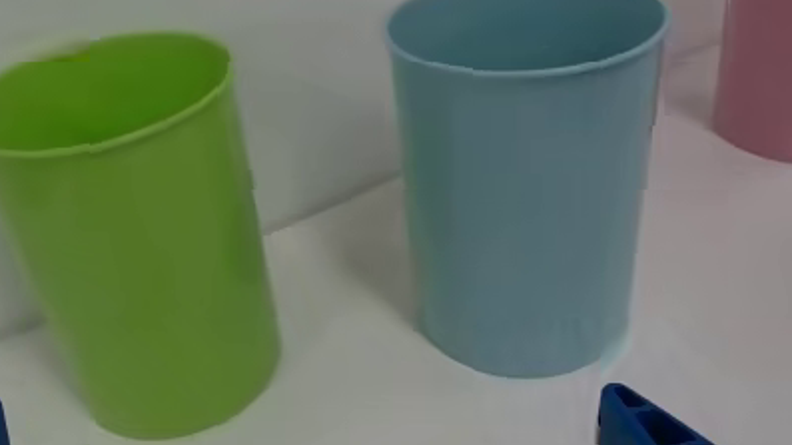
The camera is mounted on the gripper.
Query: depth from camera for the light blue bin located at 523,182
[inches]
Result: Approximately 17.2 in
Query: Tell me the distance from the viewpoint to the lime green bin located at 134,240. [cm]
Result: Approximately 43.8 cm
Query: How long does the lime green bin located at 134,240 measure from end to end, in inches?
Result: Approximately 10.6 in
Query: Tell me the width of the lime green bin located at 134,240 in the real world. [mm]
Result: Approximately 145 mm
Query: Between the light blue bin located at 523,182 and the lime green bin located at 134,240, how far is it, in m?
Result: Approximately 0.219 m
